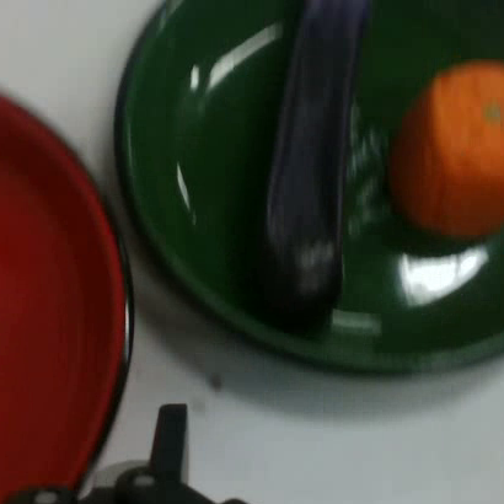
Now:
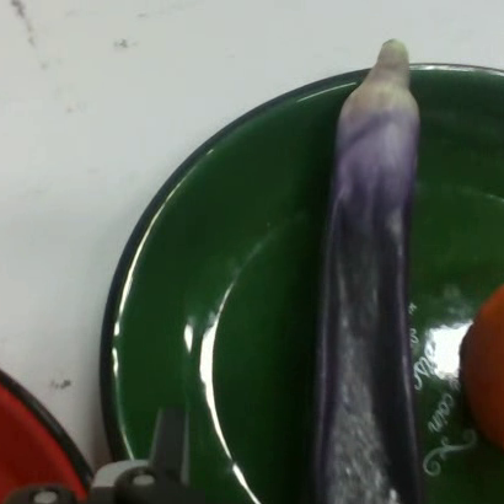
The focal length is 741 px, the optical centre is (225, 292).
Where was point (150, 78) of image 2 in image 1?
out of view
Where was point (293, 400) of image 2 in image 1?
[254, 171]
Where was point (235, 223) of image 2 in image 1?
[224, 29]
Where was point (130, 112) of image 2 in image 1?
out of view
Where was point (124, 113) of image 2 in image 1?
out of view
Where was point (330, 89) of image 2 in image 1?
out of view
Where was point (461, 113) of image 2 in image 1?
out of view
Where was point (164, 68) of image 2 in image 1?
out of view
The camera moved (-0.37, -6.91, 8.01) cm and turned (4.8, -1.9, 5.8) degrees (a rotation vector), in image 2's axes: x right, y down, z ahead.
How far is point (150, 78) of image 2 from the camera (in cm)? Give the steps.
Match in image 1: out of view, so can't triangulate
Estimated depth ≈ 33.7 cm
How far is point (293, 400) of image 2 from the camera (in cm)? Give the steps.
Match in image 1: (254, 171)
Lens distortion: small
Corrected for the turn = (254, 171) rotated by (-4.8, 1.9, -5.8) degrees = (269, 230)
Parallax in y = 230 − 400 = -170 px
Pixels from centre = 230 − 292 = -62 px
Depth = (focal length × move down − pixels from centre × move ahead) ÷ parallax = (741 × (-6.91) − (-62) × 8.01) ÷ (-170) = (-5120.31 − (-496.62)) ÷ (-170) = -4623.69 ÷ (-170) = 27.2 cm
